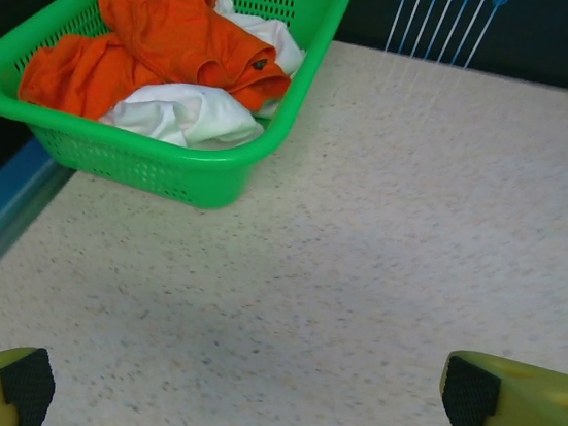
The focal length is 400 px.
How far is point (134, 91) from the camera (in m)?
0.37
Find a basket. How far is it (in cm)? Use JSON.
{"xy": [200, 177], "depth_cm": 30.8}
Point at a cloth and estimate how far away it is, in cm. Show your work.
Position in the image: (168, 37)
Edges: (43, 47), (274, 47)
Span in pixels = 274 - 43 = 231 px
True span ≈ 22.8 cm
Distance = focal length * true span / span in pixels = 400 * 22.8 / 231 = 39.5 cm
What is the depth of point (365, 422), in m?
0.26
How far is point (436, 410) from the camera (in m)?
0.27
